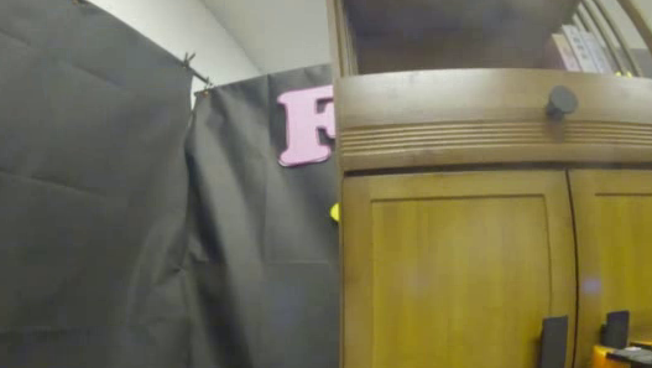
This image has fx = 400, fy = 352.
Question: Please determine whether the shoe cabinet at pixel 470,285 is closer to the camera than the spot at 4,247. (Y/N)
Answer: Y

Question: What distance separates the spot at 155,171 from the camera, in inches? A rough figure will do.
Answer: 49 in

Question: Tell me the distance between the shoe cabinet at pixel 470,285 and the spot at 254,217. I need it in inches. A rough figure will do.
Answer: 38 in

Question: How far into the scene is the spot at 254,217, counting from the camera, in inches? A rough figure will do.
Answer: 53 in

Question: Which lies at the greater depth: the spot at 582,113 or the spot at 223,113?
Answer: the spot at 223,113

